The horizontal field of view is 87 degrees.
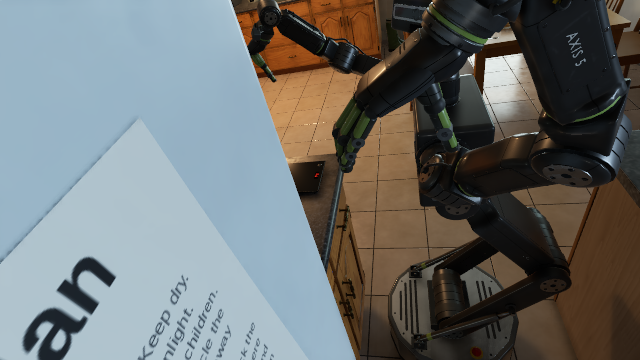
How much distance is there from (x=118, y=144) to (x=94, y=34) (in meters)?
0.025

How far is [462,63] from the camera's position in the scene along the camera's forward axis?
29.5 cm

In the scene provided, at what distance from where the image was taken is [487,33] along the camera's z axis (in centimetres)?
27.6

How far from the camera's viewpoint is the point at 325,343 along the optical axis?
0.810 ft

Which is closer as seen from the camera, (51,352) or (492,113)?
(51,352)

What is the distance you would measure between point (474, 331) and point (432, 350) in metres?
0.179

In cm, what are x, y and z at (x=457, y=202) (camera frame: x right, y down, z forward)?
(29.0, 4.7, 71.8)

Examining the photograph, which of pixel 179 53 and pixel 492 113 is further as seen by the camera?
pixel 492 113

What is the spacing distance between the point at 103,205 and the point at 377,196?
2.392 metres

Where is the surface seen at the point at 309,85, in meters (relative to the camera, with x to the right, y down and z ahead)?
(-0.130, -1.168, 4.214)

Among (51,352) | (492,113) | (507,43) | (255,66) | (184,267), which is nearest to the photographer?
(51,352)

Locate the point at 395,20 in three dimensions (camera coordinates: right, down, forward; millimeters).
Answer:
(168, -355, 759)

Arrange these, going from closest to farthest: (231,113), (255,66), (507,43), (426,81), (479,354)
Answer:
1. (231,113)
2. (426,81)
3. (479,354)
4. (507,43)
5. (255,66)

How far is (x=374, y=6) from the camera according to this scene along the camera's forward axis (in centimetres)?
390.7

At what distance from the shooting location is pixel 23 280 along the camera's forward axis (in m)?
0.061

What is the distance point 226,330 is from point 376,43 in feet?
14.554

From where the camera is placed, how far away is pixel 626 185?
3.096 ft

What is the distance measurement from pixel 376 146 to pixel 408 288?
1557 millimetres

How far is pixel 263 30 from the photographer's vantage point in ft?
3.352

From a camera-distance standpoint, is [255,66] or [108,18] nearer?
[108,18]

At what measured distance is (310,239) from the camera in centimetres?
22.8

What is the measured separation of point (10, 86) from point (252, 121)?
0.320 feet

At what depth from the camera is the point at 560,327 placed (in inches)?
59.72
